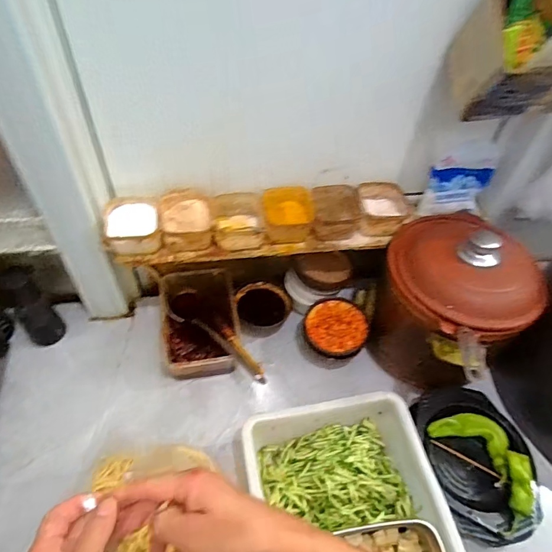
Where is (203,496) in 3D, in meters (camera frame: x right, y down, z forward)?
(-0.061, 0.186, 0.351)

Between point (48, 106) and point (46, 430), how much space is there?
1.613 feet

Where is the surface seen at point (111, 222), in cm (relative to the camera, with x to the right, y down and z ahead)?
(-25.1, -8.2, 63.8)

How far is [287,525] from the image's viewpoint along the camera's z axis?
34.9 centimetres

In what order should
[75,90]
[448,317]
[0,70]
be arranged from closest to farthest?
[0,70] → [75,90] → [448,317]

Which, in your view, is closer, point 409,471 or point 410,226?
point 409,471

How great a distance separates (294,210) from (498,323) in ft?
1.130

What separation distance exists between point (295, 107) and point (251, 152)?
103 mm

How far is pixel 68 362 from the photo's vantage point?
74.4 cm

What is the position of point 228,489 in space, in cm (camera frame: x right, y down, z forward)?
(-4.1, 18.4, 36.0)

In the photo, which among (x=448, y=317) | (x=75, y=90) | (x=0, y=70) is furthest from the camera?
(x=448, y=317)

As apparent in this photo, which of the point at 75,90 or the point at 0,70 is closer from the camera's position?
the point at 0,70

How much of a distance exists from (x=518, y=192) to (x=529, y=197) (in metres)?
0.018

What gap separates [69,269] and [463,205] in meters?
0.679

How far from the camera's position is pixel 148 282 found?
0.833m

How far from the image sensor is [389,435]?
2.160 ft

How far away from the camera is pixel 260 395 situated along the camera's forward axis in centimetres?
75.0

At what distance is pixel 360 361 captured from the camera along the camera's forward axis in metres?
0.797

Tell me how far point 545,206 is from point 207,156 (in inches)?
21.83

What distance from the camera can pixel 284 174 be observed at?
2.353ft

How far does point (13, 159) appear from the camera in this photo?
0.524m

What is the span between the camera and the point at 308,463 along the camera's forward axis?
63.0 centimetres

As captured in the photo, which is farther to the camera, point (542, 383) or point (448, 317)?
point (542, 383)
